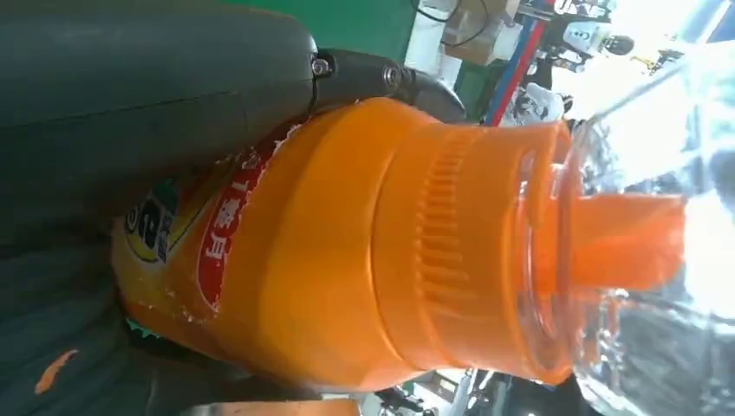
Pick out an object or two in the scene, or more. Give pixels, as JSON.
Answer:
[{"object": "bottle", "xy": [364, 251]}]

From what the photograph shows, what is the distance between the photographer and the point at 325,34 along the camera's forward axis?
1.639 feet
